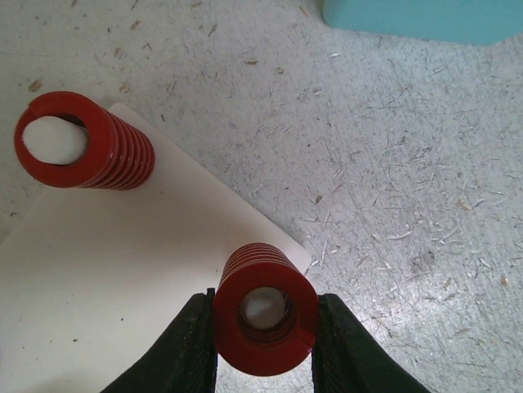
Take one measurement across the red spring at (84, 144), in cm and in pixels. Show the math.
True size ~ 2.8 cm
Opposite edges: (83, 187), (87, 99)
Size in pixels = sqrt((87 - 83)**2 + (187 - 99)**2) = 88 px
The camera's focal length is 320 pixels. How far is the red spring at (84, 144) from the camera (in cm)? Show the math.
Distance from the camera = focal length * true size / size in pixels = 320 * 2.8 / 88 = 10.2 cm
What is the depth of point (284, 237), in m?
0.163
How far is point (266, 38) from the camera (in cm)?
16.4
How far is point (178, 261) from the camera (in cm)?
15.7
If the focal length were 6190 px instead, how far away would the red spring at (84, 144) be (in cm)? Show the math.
Distance from the camera = focal length * true size / size in pixels = 6190 * 2.8 / 88 = 197.0 cm
